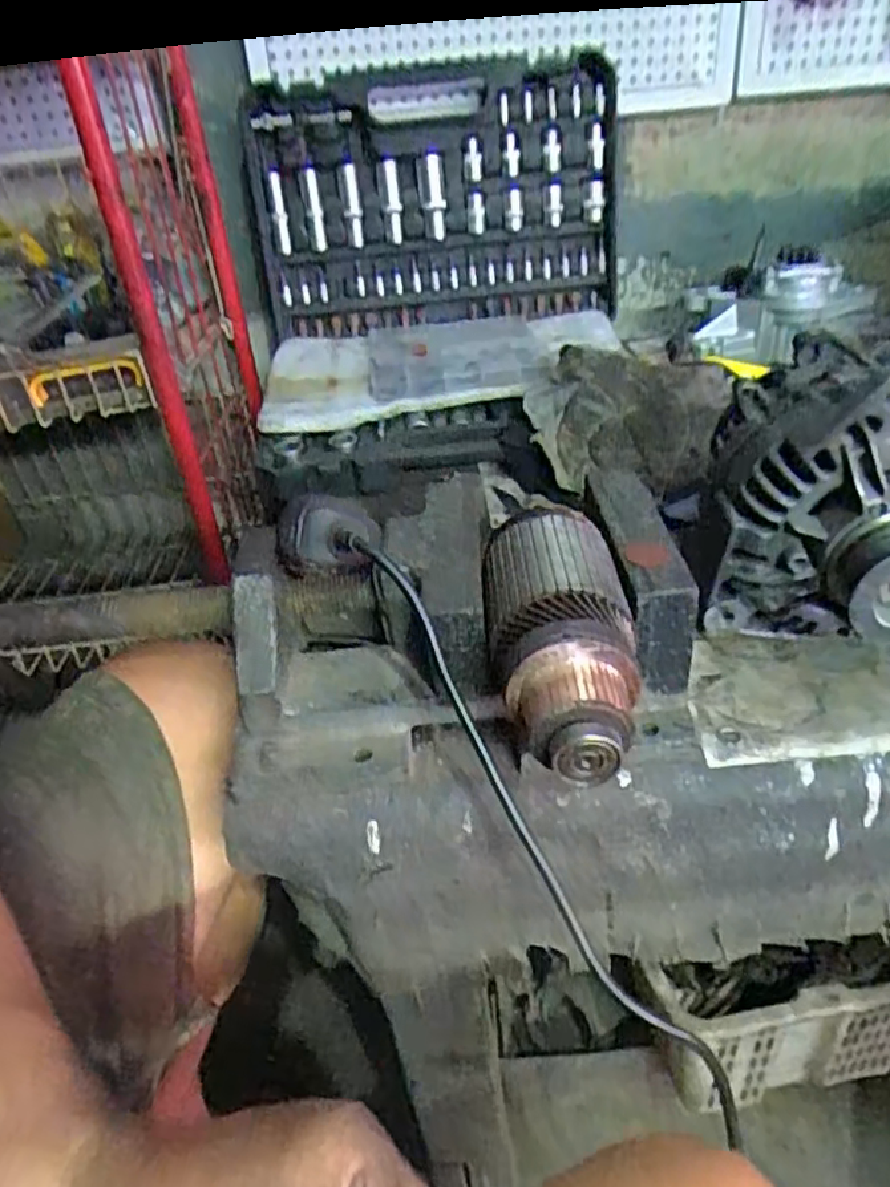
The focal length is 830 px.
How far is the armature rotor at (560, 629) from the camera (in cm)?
41.4
